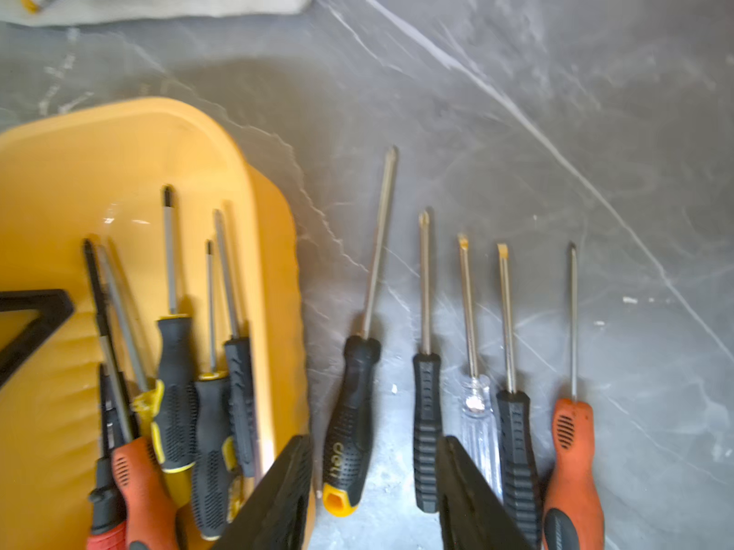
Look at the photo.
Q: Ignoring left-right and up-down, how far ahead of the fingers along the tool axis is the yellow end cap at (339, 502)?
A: 0.031 metres
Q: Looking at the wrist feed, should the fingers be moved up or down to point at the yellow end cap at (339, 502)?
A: down
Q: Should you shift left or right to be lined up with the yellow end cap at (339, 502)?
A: left
